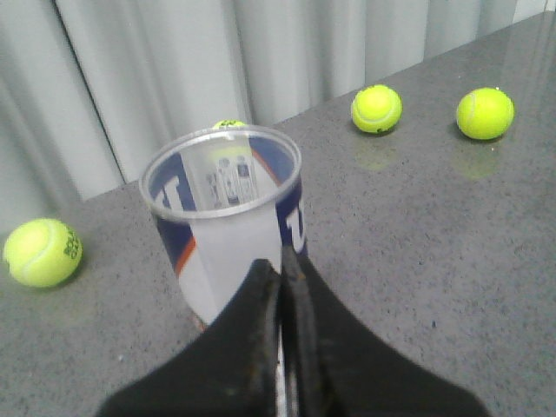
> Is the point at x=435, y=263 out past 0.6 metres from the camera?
Nope
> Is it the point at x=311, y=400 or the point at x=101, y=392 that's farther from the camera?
It would be the point at x=101, y=392.
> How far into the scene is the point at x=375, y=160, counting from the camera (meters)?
I'd say 0.554 metres.
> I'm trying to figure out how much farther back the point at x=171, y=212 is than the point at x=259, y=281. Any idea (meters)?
0.084 metres, approximately.
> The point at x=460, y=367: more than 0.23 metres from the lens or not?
Yep
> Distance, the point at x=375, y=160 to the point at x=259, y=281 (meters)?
The distance is about 0.473 metres.
